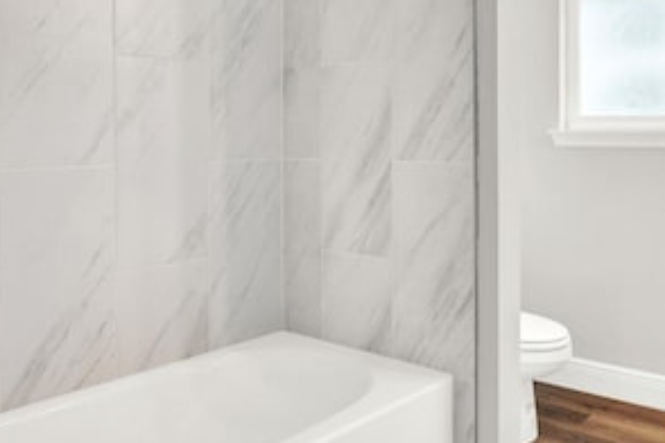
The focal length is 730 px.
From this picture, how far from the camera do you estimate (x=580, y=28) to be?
2934 mm

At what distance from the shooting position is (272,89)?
2.30 metres

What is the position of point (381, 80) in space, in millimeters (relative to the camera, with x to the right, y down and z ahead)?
(143, -407, 2058)

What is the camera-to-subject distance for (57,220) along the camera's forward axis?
1.90m

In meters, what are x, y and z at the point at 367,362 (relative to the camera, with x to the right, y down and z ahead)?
(0.11, 0.38, 2.08)

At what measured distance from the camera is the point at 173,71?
2.06 metres

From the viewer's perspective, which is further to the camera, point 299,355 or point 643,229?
point 643,229

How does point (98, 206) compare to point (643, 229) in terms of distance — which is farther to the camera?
point (643, 229)

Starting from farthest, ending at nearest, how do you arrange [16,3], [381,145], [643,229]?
[643,229]
[381,145]
[16,3]

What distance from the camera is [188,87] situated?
2103 mm

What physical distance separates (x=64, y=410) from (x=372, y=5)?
50.3 inches

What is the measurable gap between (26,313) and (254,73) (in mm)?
892

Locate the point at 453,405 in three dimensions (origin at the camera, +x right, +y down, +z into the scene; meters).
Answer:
(0.33, 0.48, 1.99)

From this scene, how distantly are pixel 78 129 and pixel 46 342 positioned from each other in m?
0.52

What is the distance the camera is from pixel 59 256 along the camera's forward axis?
1.92 m

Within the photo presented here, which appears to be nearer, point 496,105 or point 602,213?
point 496,105

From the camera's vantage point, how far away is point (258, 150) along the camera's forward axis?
230 cm

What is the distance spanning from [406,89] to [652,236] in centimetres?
135

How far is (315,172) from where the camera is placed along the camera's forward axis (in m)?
2.28

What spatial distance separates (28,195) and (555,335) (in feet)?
5.33

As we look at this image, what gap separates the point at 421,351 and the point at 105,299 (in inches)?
33.1

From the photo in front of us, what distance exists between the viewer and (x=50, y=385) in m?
1.95

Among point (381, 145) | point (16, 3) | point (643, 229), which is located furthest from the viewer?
point (643, 229)
